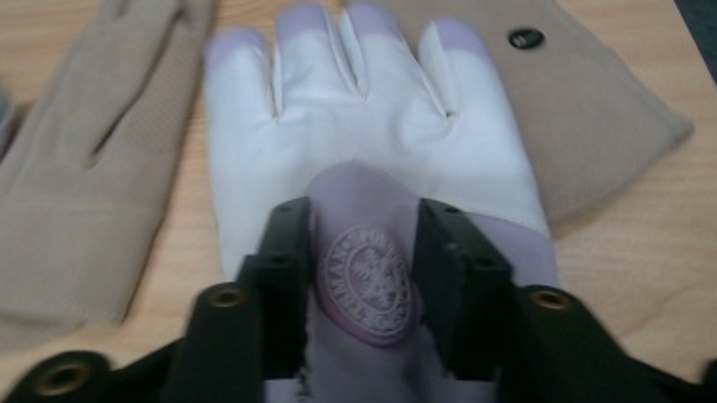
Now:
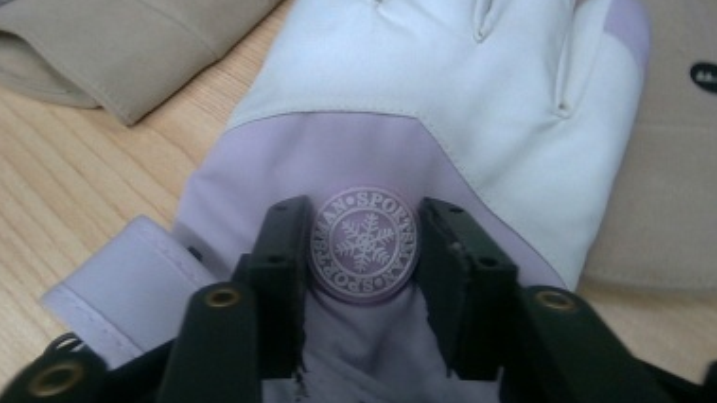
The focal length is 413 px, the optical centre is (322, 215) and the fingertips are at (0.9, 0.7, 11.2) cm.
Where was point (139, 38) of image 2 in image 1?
[84, 245]
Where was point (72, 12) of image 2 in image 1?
[6, 256]
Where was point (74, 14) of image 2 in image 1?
[9, 257]
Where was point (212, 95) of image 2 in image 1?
[175, 253]
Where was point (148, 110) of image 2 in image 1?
[129, 300]
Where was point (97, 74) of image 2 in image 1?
[69, 296]
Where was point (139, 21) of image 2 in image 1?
[74, 230]
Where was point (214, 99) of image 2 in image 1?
[178, 255]
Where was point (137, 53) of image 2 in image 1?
[91, 258]
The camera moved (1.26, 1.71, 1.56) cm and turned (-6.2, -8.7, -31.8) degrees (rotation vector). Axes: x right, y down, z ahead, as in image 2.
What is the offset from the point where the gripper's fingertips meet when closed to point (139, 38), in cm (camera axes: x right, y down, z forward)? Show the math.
In image 1: (84, 245)
Lens distortion: small
Corrected for the turn = (84, 245) rotated by (6.2, 8.7, 31.8) degrees = (186, 96)
Disparity in y = 96 − 38 = 58 px
Pixels from centre = 96 − 215 = -119 px
Depth = (focal length × move down − pixels from centre × move ahead) / disparity = (413 × 1.71 − (-119) × 1.56) / 58 = (706.23 − (-185.64)) / 58 = 891.87 / 58 = 15.4 cm
Right of the camera = (x − centre x) × depth / focal length = (139 − 322) × 15.4 / 413 = -6.8 cm
Down from the camera = (y − centre y) × depth / focal length = (38 − 215) × 15.4 / 413 = -6.6 cm
From the fingertips = (right, down, depth) − fingertips = (-6.8, -6.6, 15.4) − (0.9, 0.7, 11.2) = (-7.7, -7.3, 4.2) cm
Is that point where the fingertips would close? no
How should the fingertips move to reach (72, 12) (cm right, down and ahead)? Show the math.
In image 1: (6, 256)
Lens distortion: small
Corrected for the turn = (6, 256) rotated by (6.2, 8.7, 31.8) degrees = (124, 69)
Disparity in y = 69 − 12 = 57 px
Pixels from centre = 69 − 215 = -146 px
Depth = (focal length × move down − pixels from centre × move ahead) / disparity = (413 × 1.71 − (-146) × 1.56) / 57 = (706.23 − (-227.76)) / 57 = 933.99 / 57 = 16.4 cm
Right of the camera ≈ -10.0 cm
Down from the camera ≈ -8.2 cm
From the fingertips = (right, down, depth) − fingertips = (-10.0, -8.2, 16.4) − (0.9, 0.7, 11.2) = (-10.9, -8.9, 5.2) cm
Is that point where the fingertips would close? no
